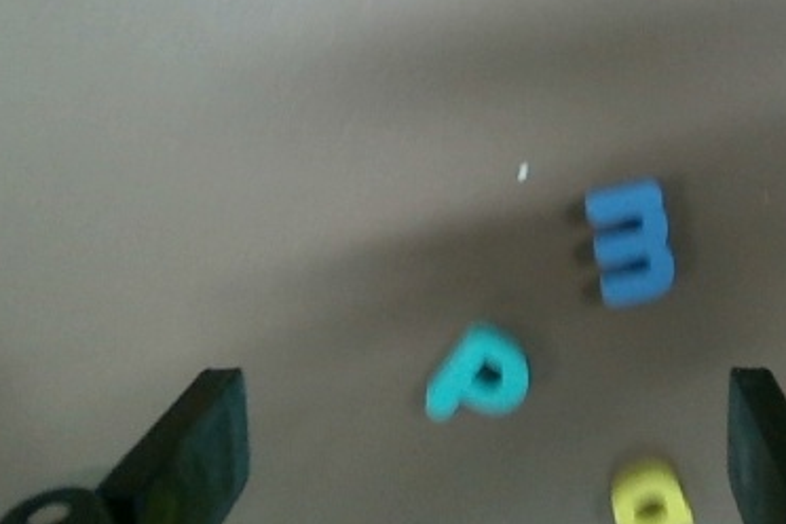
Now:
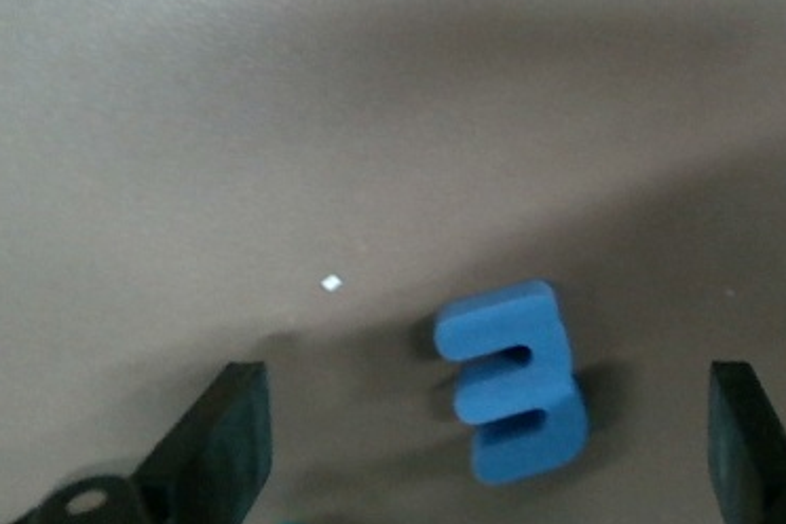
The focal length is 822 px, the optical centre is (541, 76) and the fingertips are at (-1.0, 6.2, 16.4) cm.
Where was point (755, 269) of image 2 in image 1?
[783, 181]
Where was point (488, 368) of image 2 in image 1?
[614, 233]
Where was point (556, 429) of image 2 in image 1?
[655, 273]
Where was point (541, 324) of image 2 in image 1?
[650, 205]
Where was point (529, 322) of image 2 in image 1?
[642, 204]
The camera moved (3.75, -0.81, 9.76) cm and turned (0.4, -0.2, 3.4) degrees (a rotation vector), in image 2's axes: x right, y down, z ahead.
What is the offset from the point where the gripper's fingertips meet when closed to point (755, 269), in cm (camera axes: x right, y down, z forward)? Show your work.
Match in image 1: (783, 181)
Lens distortion: small
Corrected for the turn = (783, 181) rotated by (-0.4, 0.2, -3.4) degrees = (792, 172)
Shift in y = 172 − 269 = -97 px
Pixels from centre = 172 − 76 = 96 px
Depth = (focal length × move down − pixels from centre × move ahead) / shift = (822 × (-0.81) − 96 × 9.76) / (-97) = (-665.82 − 936.96) / (-97) = -1602.78 / (-97) = 16.5 cm
Right of the camera = (x − centre x) × depth / focal length = (755 − 541) × 16.5 / 822 = 4.3 cm
Down from the camera = (y − centre y) × depth / focal length = (269 − 76) × 16.5 / 822 = 3.9 cm
Offset = (right, down, depth) − fingertips = (4.3, 3.9, 16.5) − (-1.0, 6.2, 16.4) = (5.3, -2.3, 0.1) cm
Between the fingers? no
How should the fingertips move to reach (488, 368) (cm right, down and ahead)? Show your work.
Match in image 1: (614, 233)
Lens distortion: small
Corrected for the turn = (614, 233) rotated by (-0.4, 0.2, -3.4) degrees = (626, 234)
Shift in x = 626 − 488 = 138 px
Pixels from centre = 626 − 541 = 85 px
Depth = (focal length × move right − pixels from centre × move ahead) / shift = (822 × 3.75 − 85 × 9.76) / 138 = (3082.5 − 829.6) / 138 = 2252.9 / 138 = 16.3 cm
Right of the camera = (x − centre x) × depth / focal length = (488 − 541) × 16.3 / 822 = -1.1 cm
Down from the camera = (y − centre y) × depth / focal length = (368 − 76) × 16.3 / 822 = 5.8 cm
Offset = (right, down, depth) − fingertips = (-1.1, 5.8, 16.3) − (-1.0, 6.2, 16.4) = (-0.1, -0.4, -0.1) cm
Between the fingers? yes
